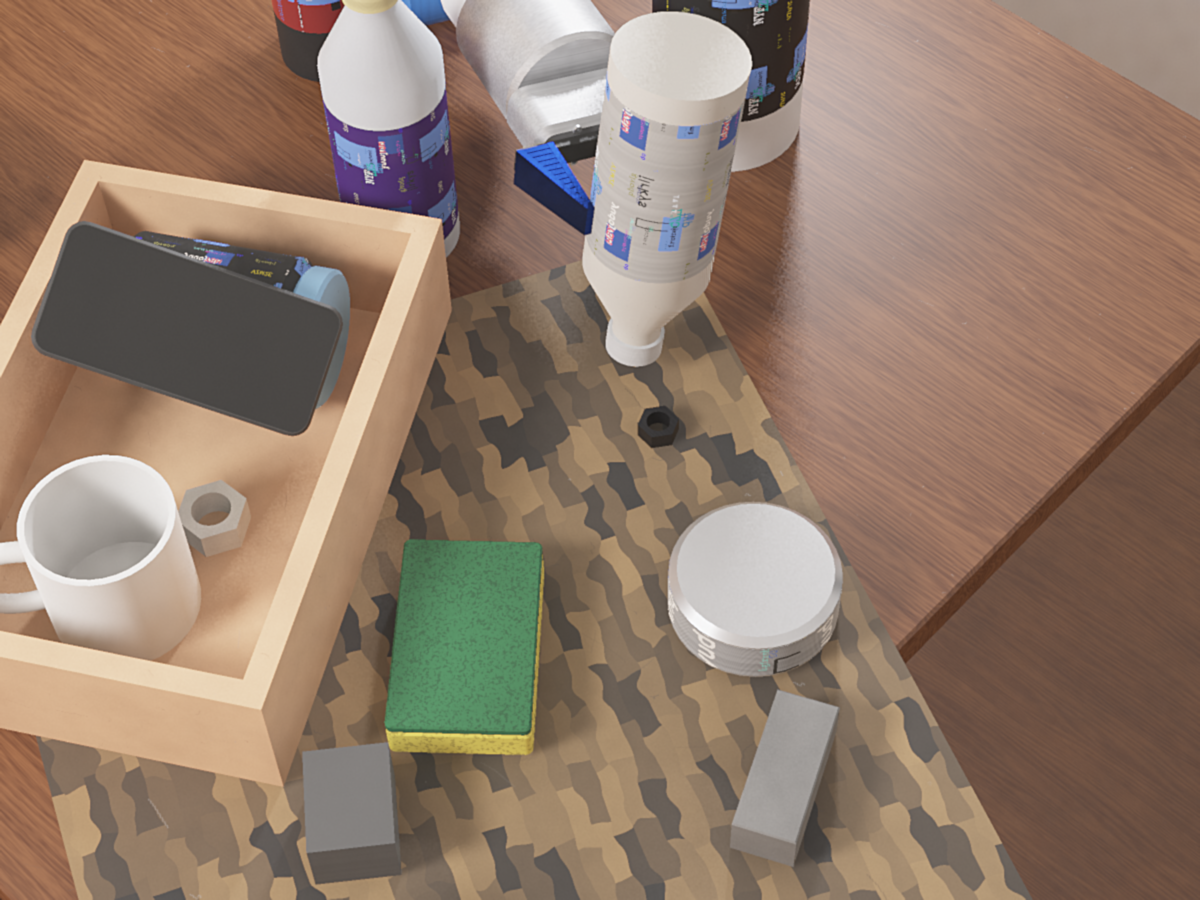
- What's the camera's distance to the nut at [661, 418]? Round it. Reply in plain English.
- Maybe 115 cm.
- Which is the more distant of the bottle at [662, 172] and point [45, 200]? Reply in plain English.
- Point [45, 200] is further away.
- Given 200 cm, is the block at [351, 813] nearer the camera than that? Answer yes or no.
- Yes.
- Give me the direct distance from the block at [351, 813] to point [437, 567]. Round it. Reply in plain English.
- Best guess: 14 cm.
